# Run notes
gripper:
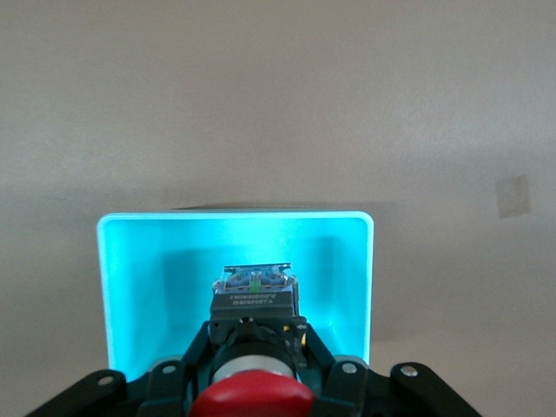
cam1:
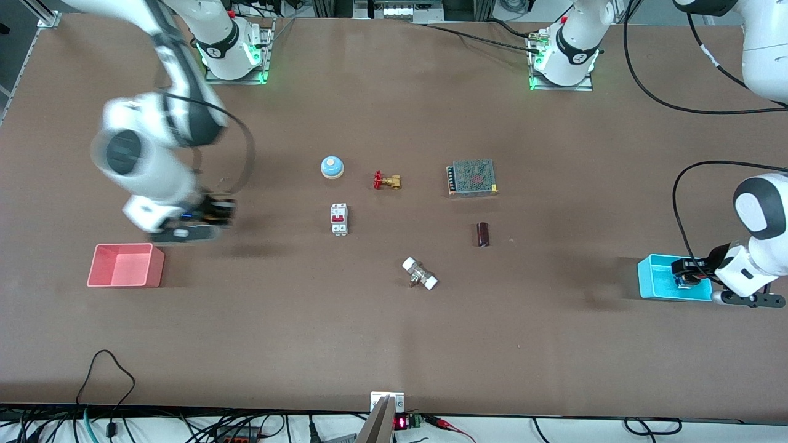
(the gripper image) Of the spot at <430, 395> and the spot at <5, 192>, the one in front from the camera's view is the spot at <430, 395>.
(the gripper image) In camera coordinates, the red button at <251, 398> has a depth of 88 mm.
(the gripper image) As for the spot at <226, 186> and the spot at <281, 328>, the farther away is the spot at <226, 186>.
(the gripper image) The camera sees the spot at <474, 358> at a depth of 265 mm.
